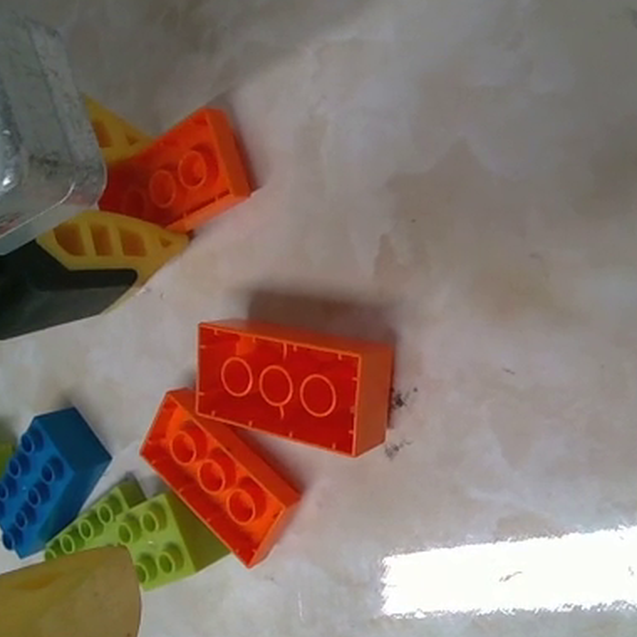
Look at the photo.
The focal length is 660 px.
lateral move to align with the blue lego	Left: 13.6 cm
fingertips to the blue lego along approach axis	15.1 cm
